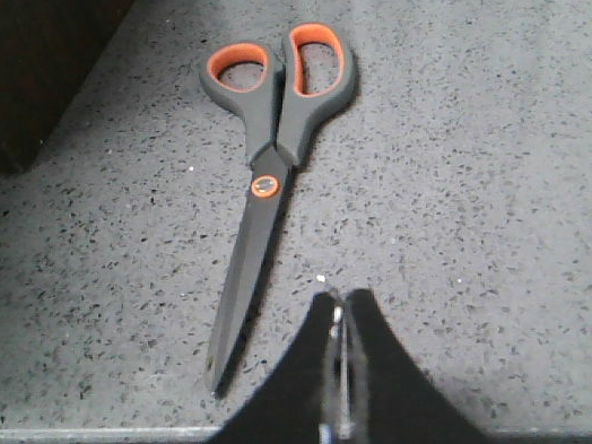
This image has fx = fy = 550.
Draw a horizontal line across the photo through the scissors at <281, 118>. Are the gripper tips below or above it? below
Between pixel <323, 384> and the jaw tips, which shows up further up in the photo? the jaw tips
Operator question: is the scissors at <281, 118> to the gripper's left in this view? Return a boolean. true
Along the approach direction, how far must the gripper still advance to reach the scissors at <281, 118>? around 14.5 centimetres
